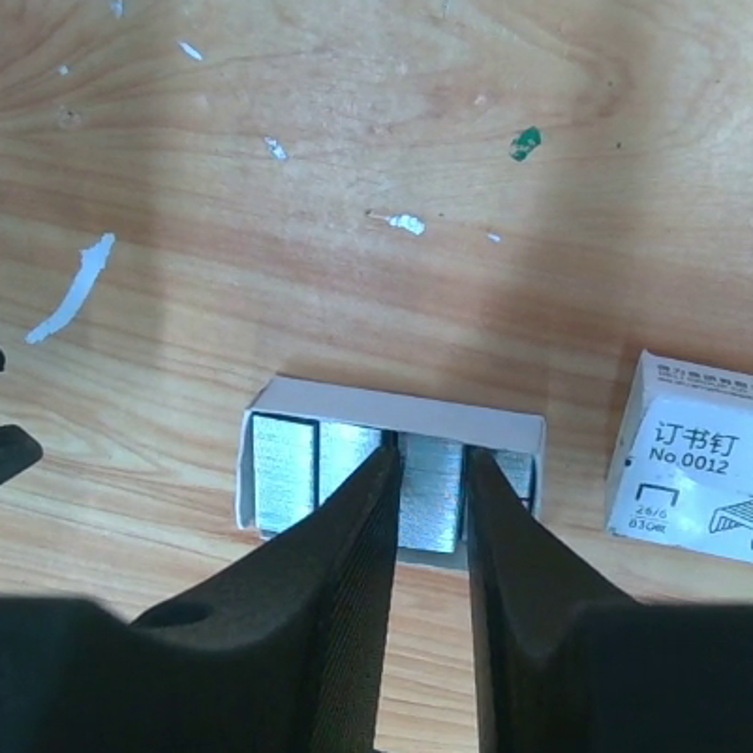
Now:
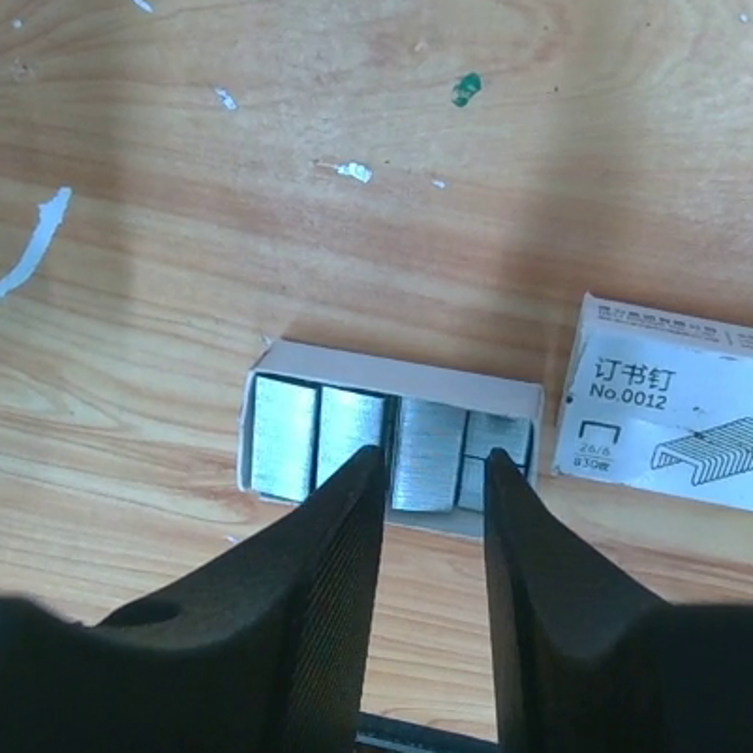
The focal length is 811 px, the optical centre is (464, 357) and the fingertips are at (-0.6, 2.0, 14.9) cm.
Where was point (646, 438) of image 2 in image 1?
[706, 502]
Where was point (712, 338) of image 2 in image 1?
out of view
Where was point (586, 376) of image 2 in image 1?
[646, 440]
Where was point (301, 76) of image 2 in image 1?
[354, 127]
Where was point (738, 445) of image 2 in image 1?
out of view
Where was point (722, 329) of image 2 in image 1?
out of view
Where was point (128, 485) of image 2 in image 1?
[165, 528]
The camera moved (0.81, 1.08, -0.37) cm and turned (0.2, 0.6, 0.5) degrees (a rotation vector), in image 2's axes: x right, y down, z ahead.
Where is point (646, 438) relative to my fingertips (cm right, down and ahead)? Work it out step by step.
Same point in image 1: (706, 502)
Lens distortion: small
Corrected for the turn = (706, 502) rotated by (-0.2, -0.6, -0.5) degrees = (698, 502)
Shift in y = 502 - 438 = 64 px
Pixels from centre = 502 - 357 = 145 px
Depth = (focal length · move down - pixels from centre · move ahead) / shift = (811 · 1.08 - 145 · (-0.37)) / 64 = (875.88 - (-53.65)) / 64 = 929.53 / 64 = 14.5 cm
Right of the camera = (x - centre x) · depth / focal length = (646 - 464) · 14.5 / 811 = 3.3 cm
Down from the camera = (y - centre y) · depth / focal length = (438 - 357) · 14.5 / 811 = 1.4 cm
From the fingertips = (right, down, depth) - fingertips = (3.3, 1.4, 14.5) - (-0.6, 2.0, 14.9) = (3.9, -0.6, -0.4) cm
Between the fingers? maybe
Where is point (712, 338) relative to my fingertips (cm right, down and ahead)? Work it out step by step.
Same point in image 1: out of view, so can't triangulate
Depth by eye ≈ 13.9 cm
Right of the camera = (x - centre x) · depth / focal length = (712 - 464) · 13.9 / 811 = 4.3 cm
Down from the camera = (y - centre y) · depth / focal length = (338 - 357) · 13.9 / 811 = -0.3 cm
From the fingertips = (right, down, depth) - fingertips = (4.3, -0.3, 13.9) - (-0.6, 2.0, 14.9) = (4.9, -2.3, -1.0) cm
Between the fingers? no
